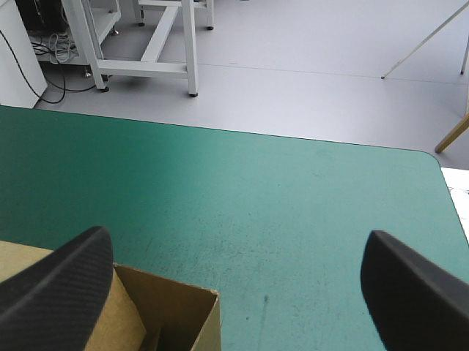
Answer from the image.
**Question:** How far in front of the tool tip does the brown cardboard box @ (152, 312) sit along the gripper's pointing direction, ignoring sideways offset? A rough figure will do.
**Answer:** Close to 0.22 meters.

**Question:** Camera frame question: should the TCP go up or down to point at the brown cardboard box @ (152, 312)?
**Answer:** Nudge it down.

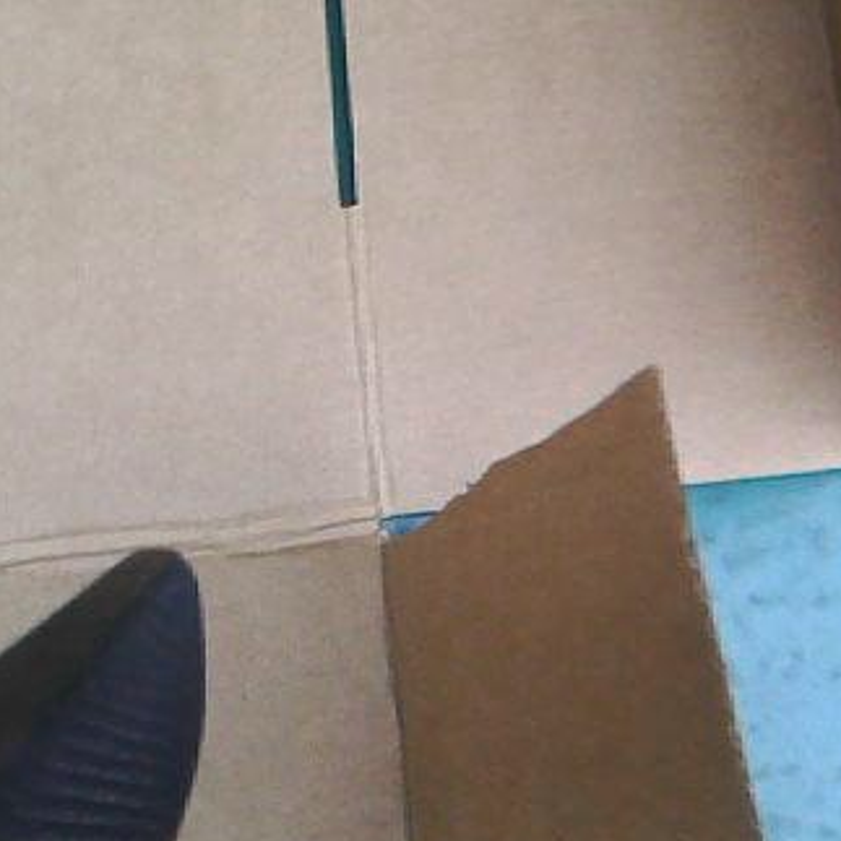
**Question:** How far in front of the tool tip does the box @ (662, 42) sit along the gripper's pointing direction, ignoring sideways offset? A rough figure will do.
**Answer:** Close to 0.17 meters.

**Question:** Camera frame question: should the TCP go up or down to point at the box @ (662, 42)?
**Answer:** Nudge it up.

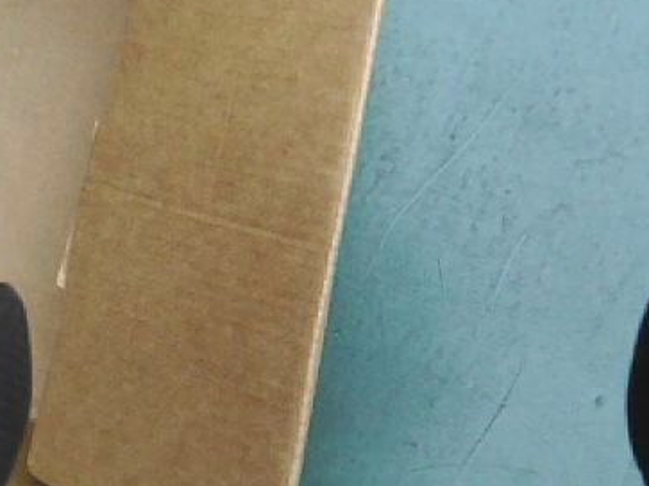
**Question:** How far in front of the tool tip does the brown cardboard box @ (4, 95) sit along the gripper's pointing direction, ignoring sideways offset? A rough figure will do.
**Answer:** Close to 0.24 meters.

